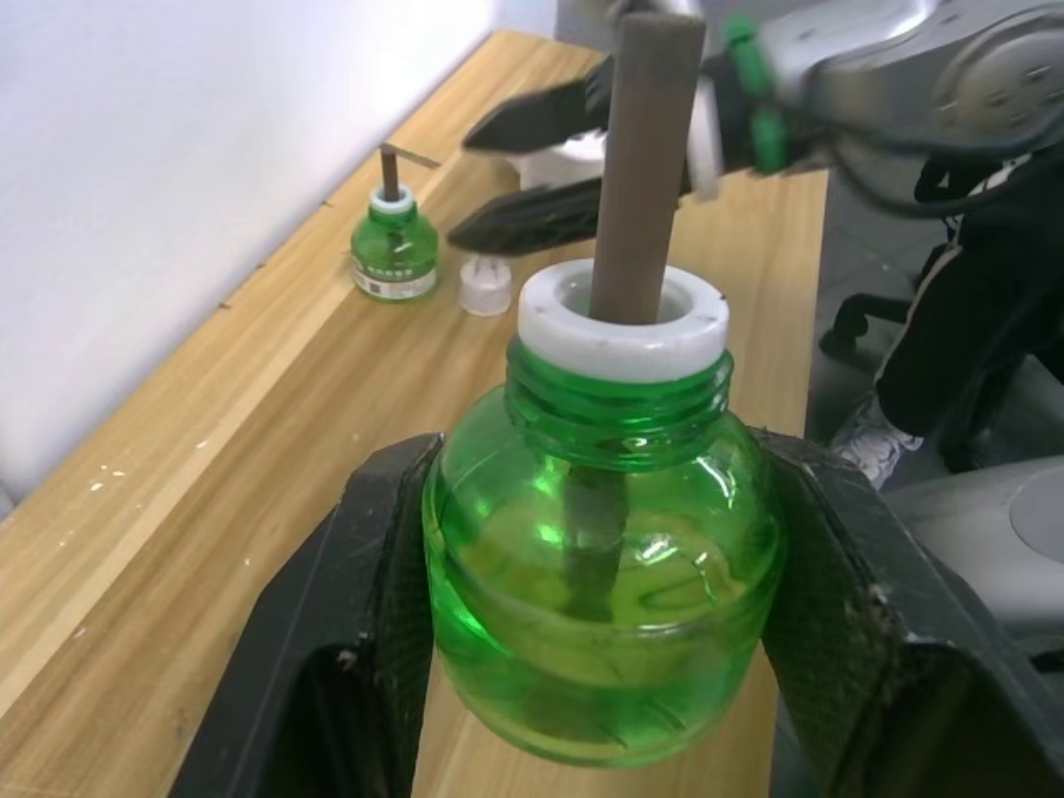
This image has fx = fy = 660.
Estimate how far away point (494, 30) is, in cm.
59.0
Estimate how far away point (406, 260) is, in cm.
33.9
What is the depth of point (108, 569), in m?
0.253
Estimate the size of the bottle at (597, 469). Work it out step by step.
Physical size: about 6.0 cm
Edge pixels: (574, 261), (630, 765)
Size in pixels = sqrt((630 - 574)^2 + (765 - 261)^2) = 507 px
